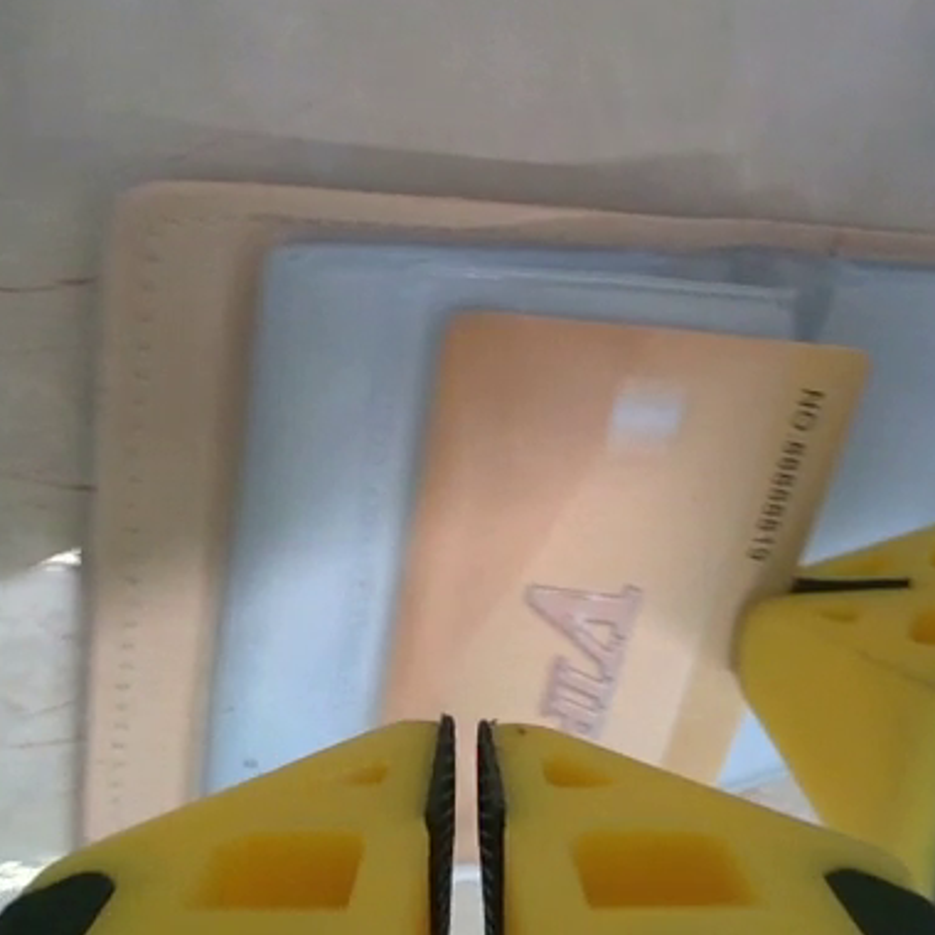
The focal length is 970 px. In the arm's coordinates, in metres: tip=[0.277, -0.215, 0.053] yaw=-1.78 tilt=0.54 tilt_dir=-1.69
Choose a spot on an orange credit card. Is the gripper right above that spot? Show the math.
Orange credit card: pixel (626, 527)
Where the gripper would land: (328, 601)
Offset right in the picture ≈ 0.037 m
Offset up in the picture ≈ 0.005 m
Picture right, in the arm's axes = (cos(yaw), sin(yaw)) = (cos(-1.78), sin(-1.78)) = (-0.208, -0.978)
Picture up, in the arm's axes = (-sin(yaw), cos(yaw)) = (0.978, -0.208)
Move = offset right · picture right + offset up · picture up = 0.037 · (-0.208, -0.978) + 0.005 · (0.978, -0.208) = (-0.003, -0.037) m
New position = tip + move = (0.277, -0.215) + (-0.003, -0.037) = (0.274, -0.252) m
Length of the move = √((-0.003)² + (-0.037)²) = 0.037 m
Lined up (within 0.02 m)? 0.037 ≥ 0.02, so no
